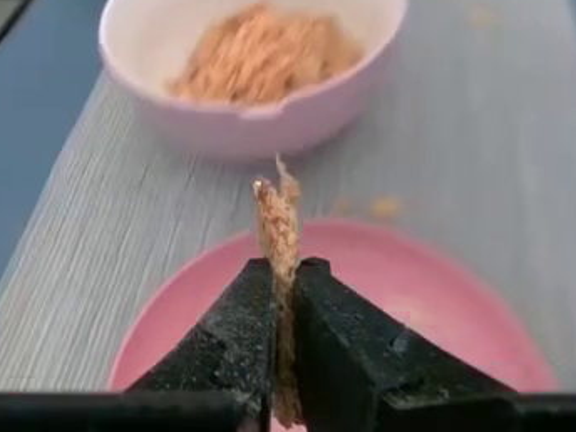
In this image, the depth of the surface at column 141, row 307 is roughly 30.5 cm.
For the surface at column 126, row 245 versus the surface at column 144, row 327, the deeper object is the surface at column 126, row 245.
The nearer to the camera, of the surface at column 246, row 372 and the surface at column 511, row 257, is the surface at column 246, row 372.
